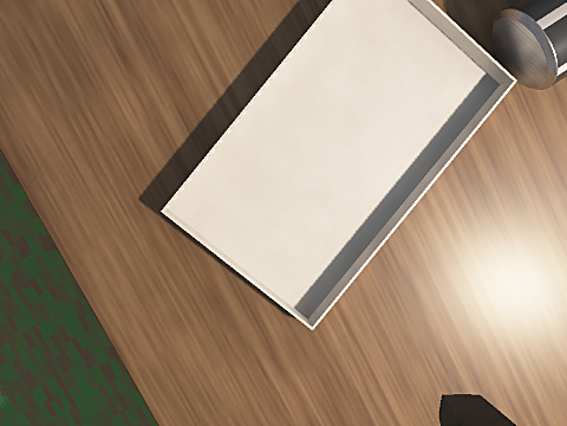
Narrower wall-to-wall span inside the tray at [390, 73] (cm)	14
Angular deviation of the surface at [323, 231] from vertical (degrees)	90
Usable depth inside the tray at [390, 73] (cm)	2
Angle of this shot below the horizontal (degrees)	81
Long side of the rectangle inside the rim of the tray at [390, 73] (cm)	24
